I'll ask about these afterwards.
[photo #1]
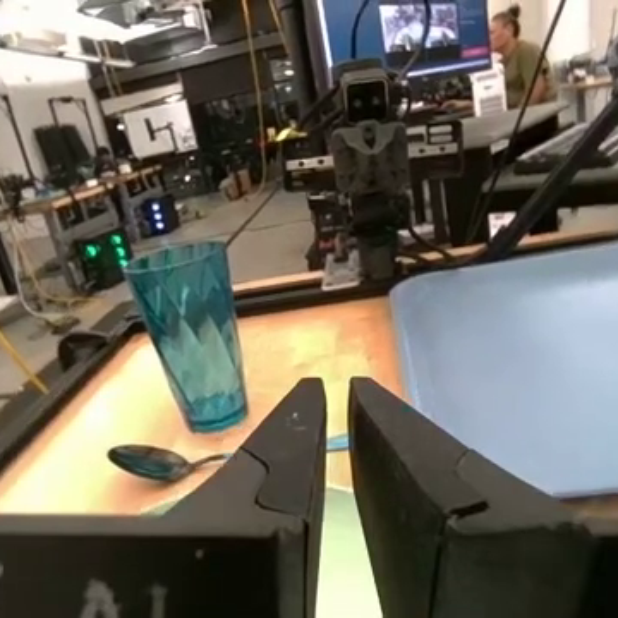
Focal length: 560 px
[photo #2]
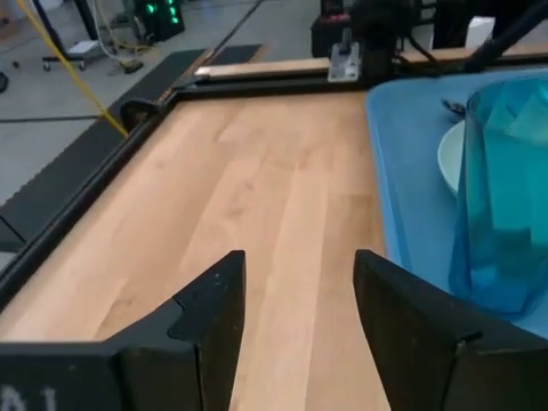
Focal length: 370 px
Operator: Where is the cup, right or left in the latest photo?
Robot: Right.
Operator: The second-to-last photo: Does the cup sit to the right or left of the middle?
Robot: Left.
